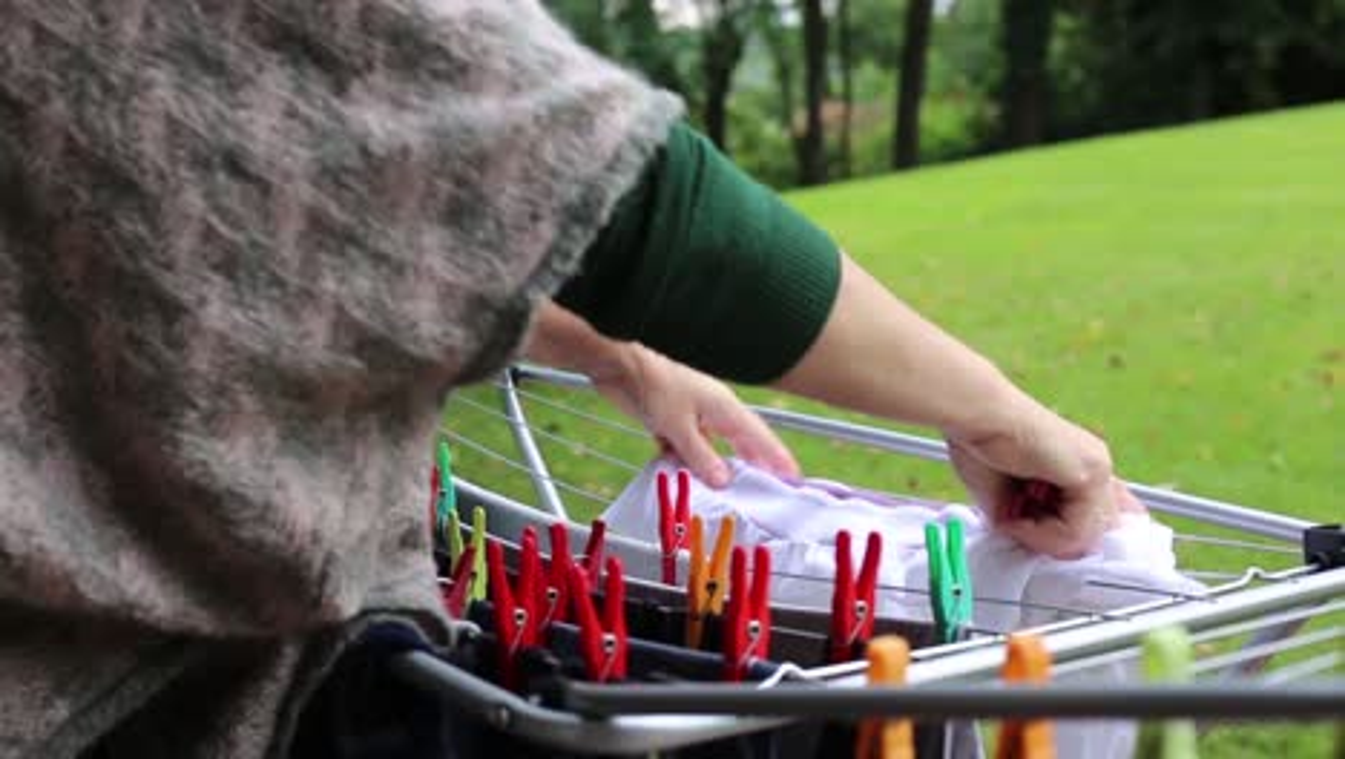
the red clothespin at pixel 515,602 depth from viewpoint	1.38 m
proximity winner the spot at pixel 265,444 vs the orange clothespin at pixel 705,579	The spot at pixel 265,444
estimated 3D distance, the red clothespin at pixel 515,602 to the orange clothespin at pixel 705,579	0.12 m
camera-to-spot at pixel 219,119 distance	1.12 m
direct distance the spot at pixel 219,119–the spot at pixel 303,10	0.05 m
